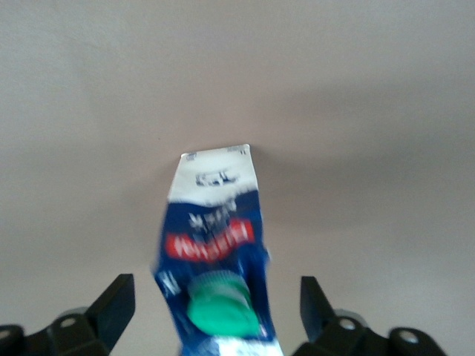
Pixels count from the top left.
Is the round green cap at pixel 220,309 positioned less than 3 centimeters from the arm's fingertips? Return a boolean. true
